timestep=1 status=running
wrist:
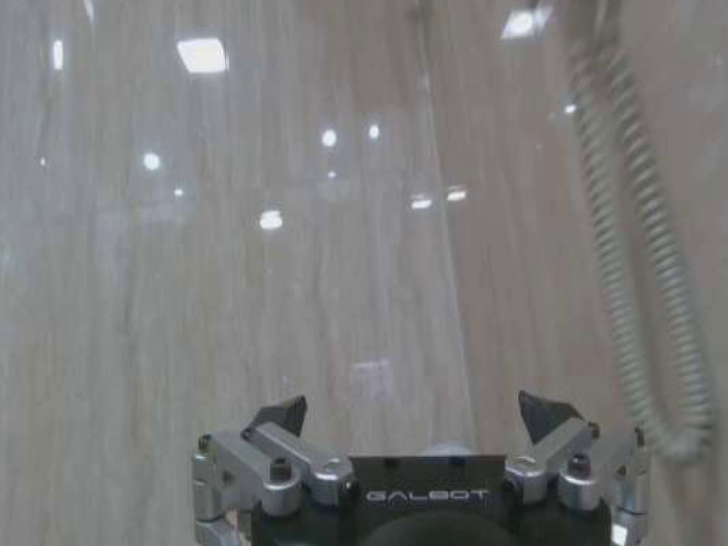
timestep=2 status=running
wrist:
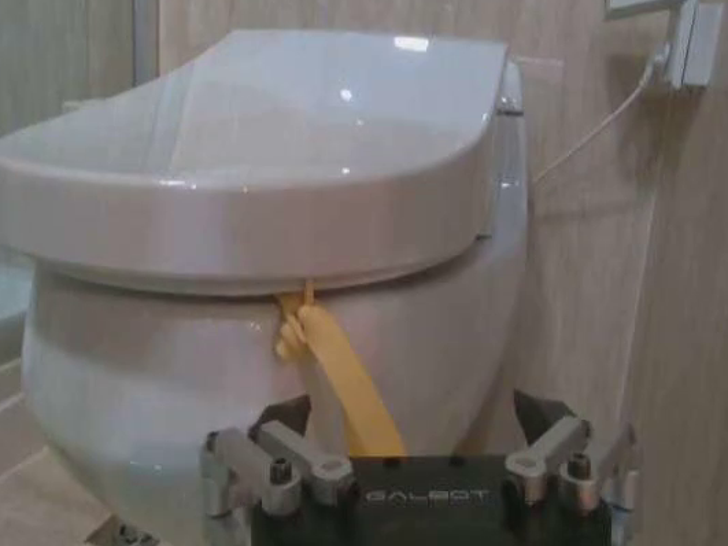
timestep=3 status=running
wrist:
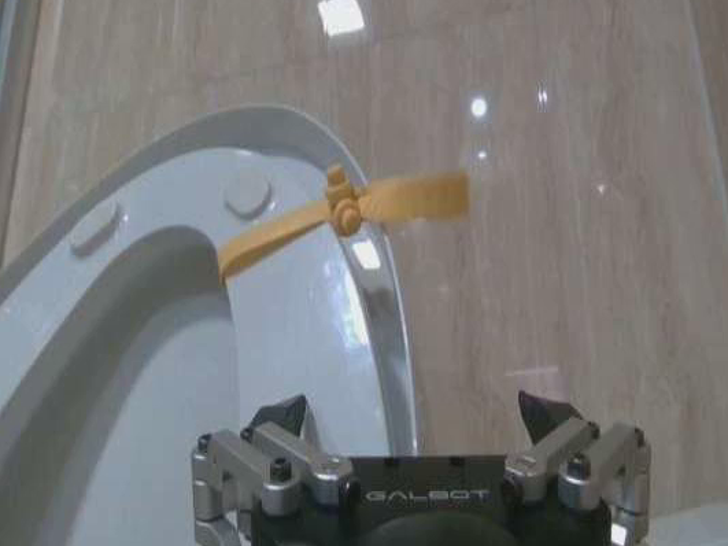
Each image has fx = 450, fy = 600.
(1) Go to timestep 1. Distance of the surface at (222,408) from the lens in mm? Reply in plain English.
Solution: The distance from the camera to the surface at (222,408) is 921 mm.
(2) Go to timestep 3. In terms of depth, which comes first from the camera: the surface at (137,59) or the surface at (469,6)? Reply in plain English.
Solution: Comparing the surface at (137,59) and the surface at (469,6), the smaller distance from the camera belongs to the surface at (469,6).
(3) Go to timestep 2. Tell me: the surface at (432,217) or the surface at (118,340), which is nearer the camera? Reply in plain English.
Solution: In the depth comparison of the surface at (432,217) and the surface at (118,340), the closer one is the surface at (118,340).
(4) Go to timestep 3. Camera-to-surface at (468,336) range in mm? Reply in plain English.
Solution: As far as I can tell, the surface at (468,336) is 493 mm from the camera.
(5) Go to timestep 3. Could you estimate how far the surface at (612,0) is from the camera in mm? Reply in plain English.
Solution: The range from the camera to the surface at (612,0) is 524 mm.
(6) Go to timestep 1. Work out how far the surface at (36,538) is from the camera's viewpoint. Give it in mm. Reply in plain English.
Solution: As far as I can tell, the surface at (36,538) is 867 mm from the camera.
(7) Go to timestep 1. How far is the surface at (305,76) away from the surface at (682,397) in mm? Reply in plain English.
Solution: A straight line from the surface at (305,76) to the surface at (682,397) would be 954 mm long.
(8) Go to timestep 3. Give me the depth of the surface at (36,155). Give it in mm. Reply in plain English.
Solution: The surface at (36,155) is at a depth of 743 mm.
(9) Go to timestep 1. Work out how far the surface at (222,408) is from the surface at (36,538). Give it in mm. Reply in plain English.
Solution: The distance separating the surface at (222,408) and the surface at (36,538) is roughly 365 mm.
